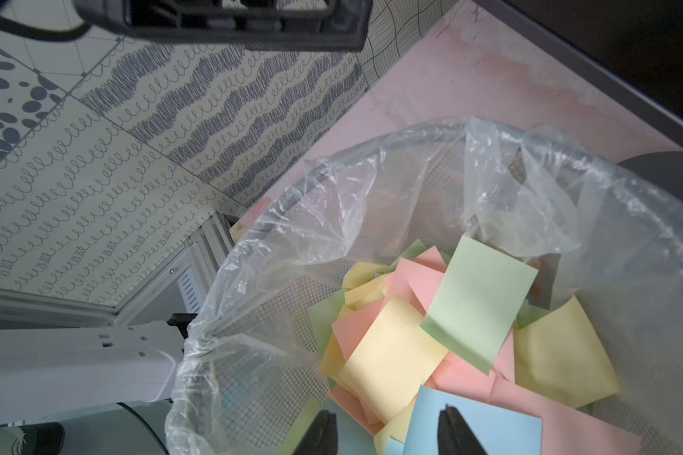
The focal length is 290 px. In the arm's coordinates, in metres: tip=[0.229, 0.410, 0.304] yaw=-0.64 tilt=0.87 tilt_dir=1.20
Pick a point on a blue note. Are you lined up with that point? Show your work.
Blue note: at (491, 436)
Spot straight below the gripper: (433, 402)
Offset right in the image ~ 0.032 m
Offset up in the image ~ -0.015 m
Image right, in the arm's axes = (cos(yaw), sin(yaw)) = (cos(-0.64), sin(-0.64)) = (0.802, -0.597)
Image up, in the arm's axes = (-sin(yaw), cos(yaw)) = (0.597, 0.802)
Move = offset right * image right + offset up * image up = 0.032 * (0.802, -0.597) + (-0.015) * (0.597, 0.802) = (0.017, -0.031) m
Target = tip + move = (0.229, 0.410) + (0.017, -0.031) = (0.246, 0.379) m
Distance to move = sqrt(0.017**2 + (-0.031)**2) = 0.035 m
Lined up (within 0.02 m)? 0.035 >= 0.02, so no
